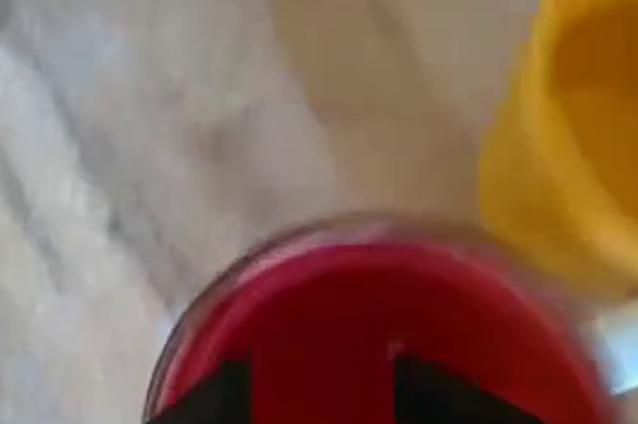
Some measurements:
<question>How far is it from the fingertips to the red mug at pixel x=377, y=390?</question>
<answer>Approximately 1.2cm.</answer>
